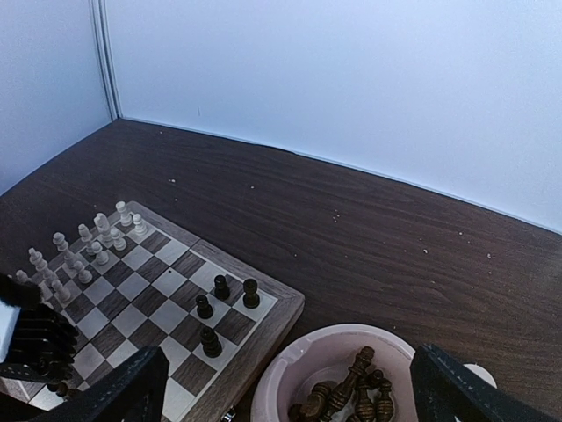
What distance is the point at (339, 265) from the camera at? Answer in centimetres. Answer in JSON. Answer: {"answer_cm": 35.9}
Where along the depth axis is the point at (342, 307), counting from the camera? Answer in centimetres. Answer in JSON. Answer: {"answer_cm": 31.2}
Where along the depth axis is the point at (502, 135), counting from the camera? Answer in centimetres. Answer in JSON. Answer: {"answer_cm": 41.2}
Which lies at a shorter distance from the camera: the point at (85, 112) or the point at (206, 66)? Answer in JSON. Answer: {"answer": "point at (206, 66)"}
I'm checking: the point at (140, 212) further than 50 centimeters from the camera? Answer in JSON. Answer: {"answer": false}
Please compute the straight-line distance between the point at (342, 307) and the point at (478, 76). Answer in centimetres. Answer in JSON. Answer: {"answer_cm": 41.4}
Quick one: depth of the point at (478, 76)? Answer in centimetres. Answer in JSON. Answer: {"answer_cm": 38.1}
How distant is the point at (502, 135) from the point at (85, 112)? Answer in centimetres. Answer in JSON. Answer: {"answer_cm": 95.6}
